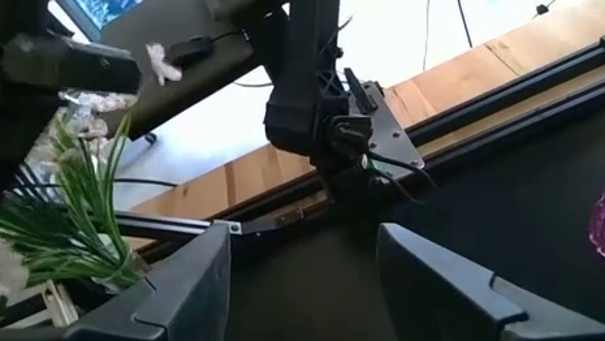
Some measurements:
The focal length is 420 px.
Estimate depth: pixel 22,132. Roughly is fine. Reply in plain English.
9 inches, roughly.
Pixel 469,160 is how far from the camera? Roughly is fine. Reply in plain English.
I'd estimate 19 inches.
In this picture, how far from the camera is pixel 73,233? Roughly is fine. Reply in plain English.
That's 13 inches.
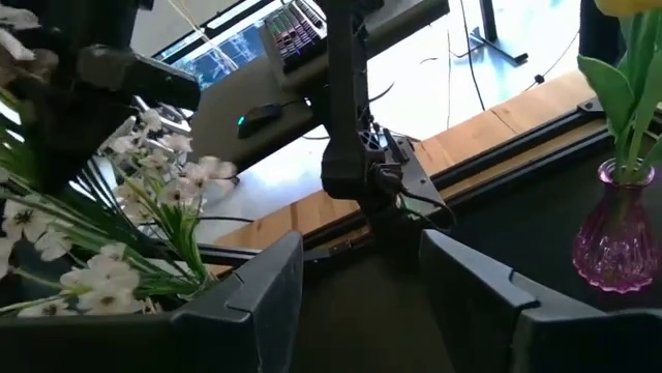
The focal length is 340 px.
Estimate depth: pixel 57,216. Roughly is fine. Reply in plain English.
10 inches, roughly.
Pixel 514,92 is how far from the camera? Roughly is fine. Reply in plain English.
I'd estimate 74 inches.
In this picture, how far from the camera is pixel 260,95? Roughly is fine. Reply in plain English.
That's 36 inches.
